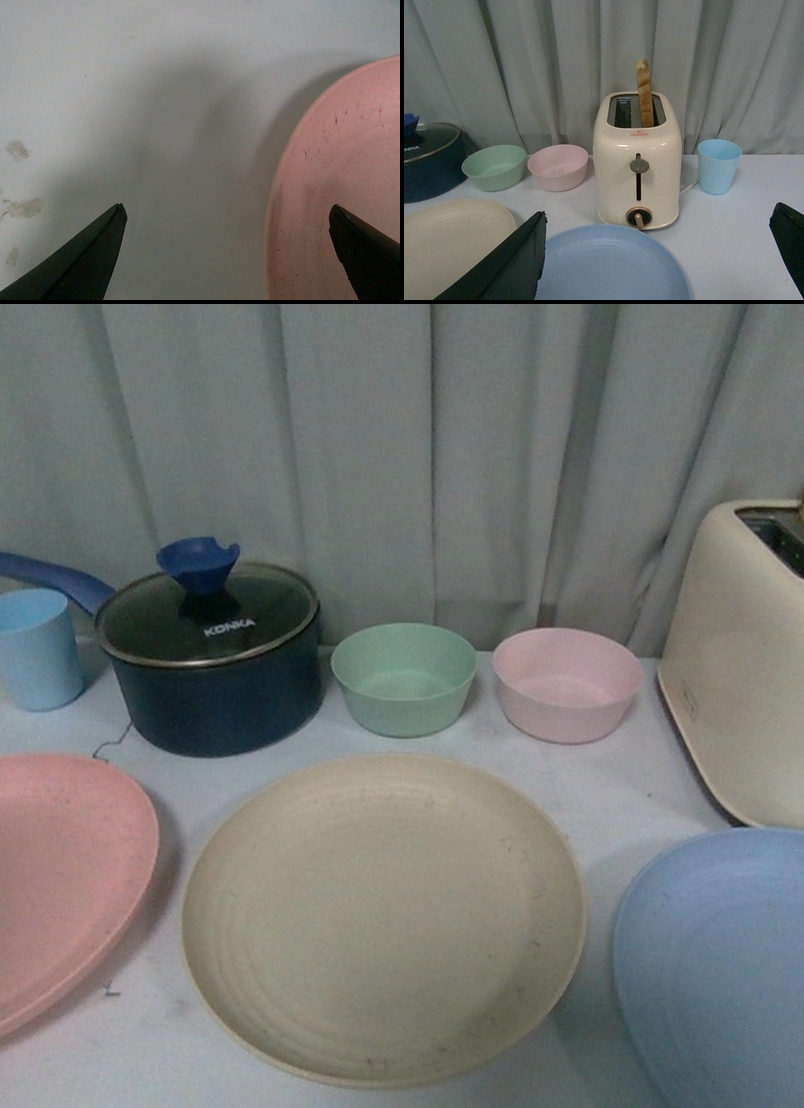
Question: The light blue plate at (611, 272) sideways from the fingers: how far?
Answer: left: 27 mm

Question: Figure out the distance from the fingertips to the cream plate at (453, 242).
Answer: 437 mm

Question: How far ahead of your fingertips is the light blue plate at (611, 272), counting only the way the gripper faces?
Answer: 160 mm

